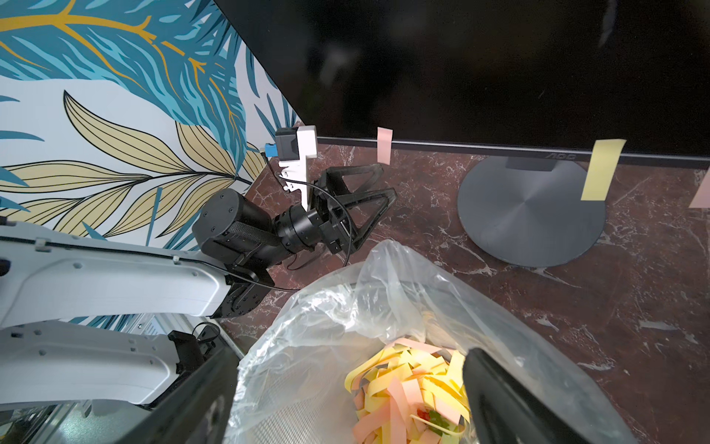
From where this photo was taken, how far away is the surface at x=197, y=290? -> About 27.6 cm
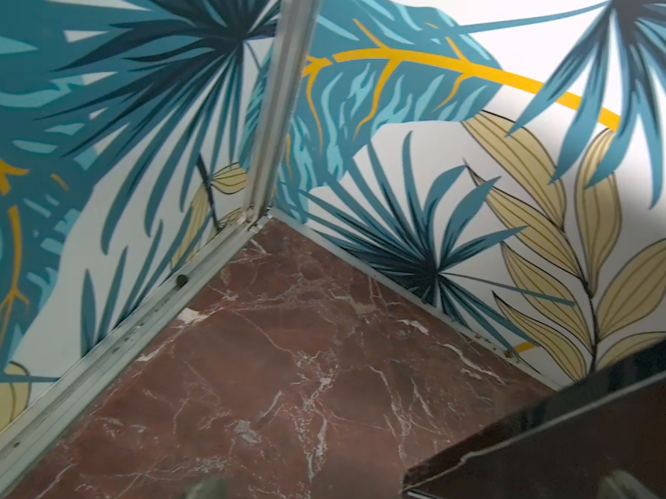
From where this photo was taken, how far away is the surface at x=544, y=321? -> About 59.3 cm
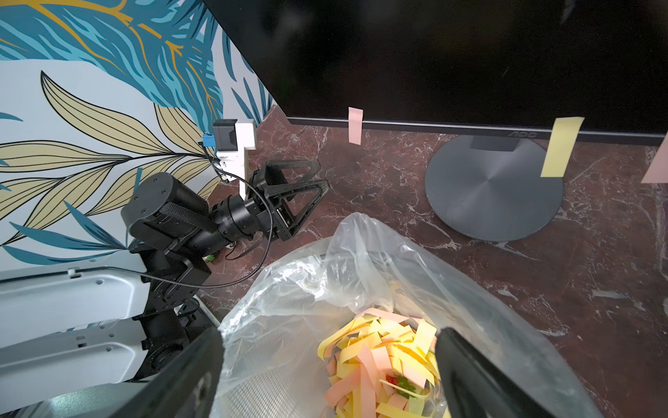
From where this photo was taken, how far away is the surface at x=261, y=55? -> About 27.3 cm
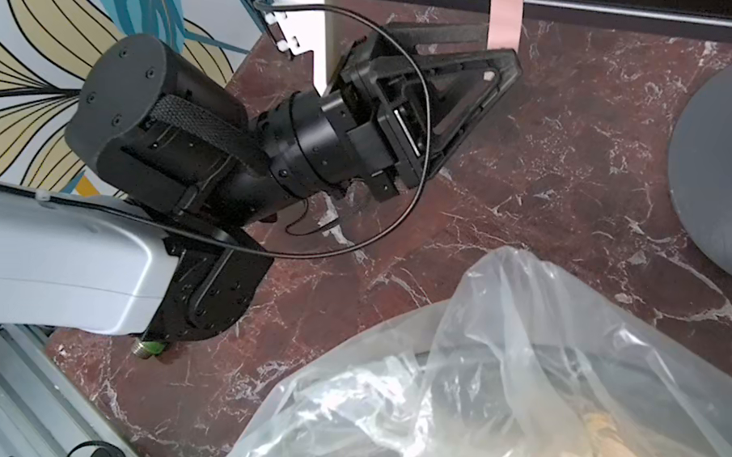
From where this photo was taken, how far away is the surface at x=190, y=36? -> About 69.2 cm
